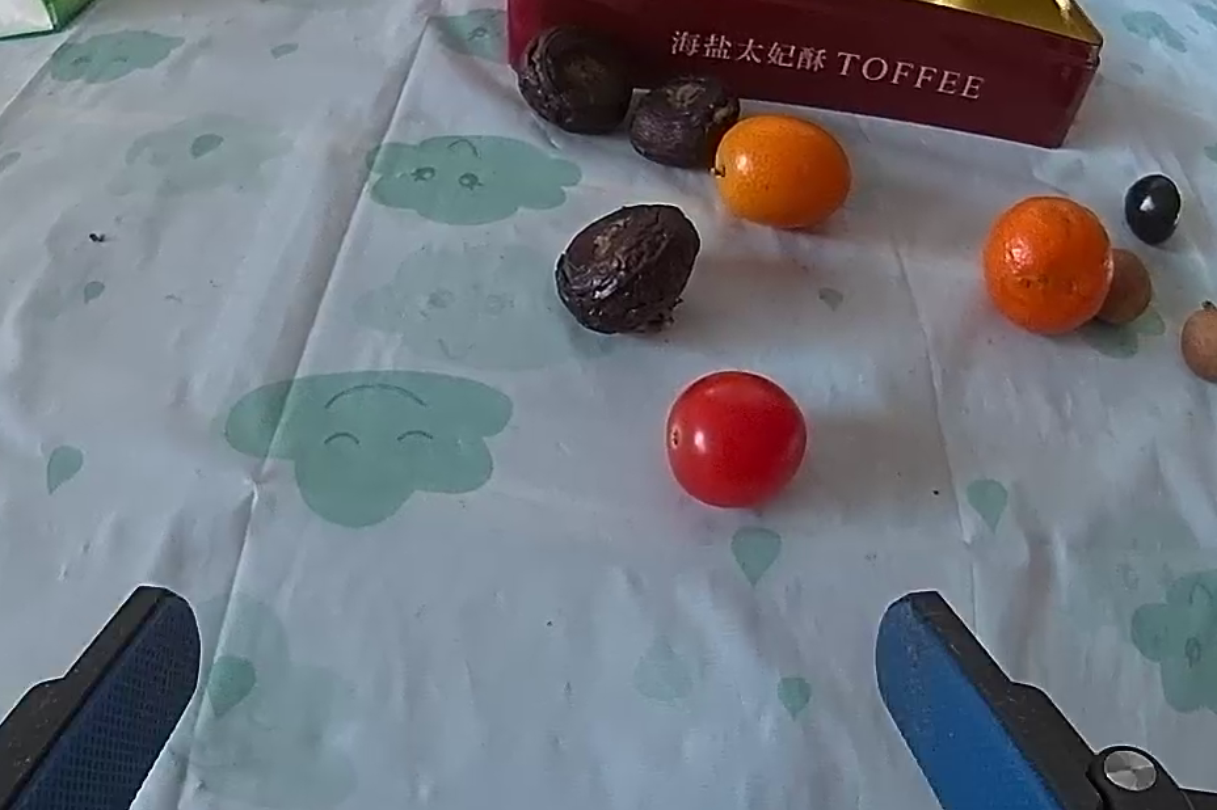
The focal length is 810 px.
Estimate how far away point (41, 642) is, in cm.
15.4
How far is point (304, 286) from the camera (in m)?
0.222
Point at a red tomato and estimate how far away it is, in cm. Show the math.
Pixel: (736, 438)
Edges: (665, 440), (807, 440)
Apparent size = 807 − 665 = 142 px
Actual size ≈ 3.1 cm
Depth = focal length × actual size / apparent size = 810 × 3.1 / 142 = 17.7 cm
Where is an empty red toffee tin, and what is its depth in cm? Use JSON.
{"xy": [808, 64], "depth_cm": 26.5}
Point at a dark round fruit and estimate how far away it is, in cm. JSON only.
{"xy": [1152, 209], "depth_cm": 23.5}
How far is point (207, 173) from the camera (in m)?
0.253
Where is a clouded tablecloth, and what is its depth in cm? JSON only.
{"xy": [321, 311], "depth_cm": 21.6}
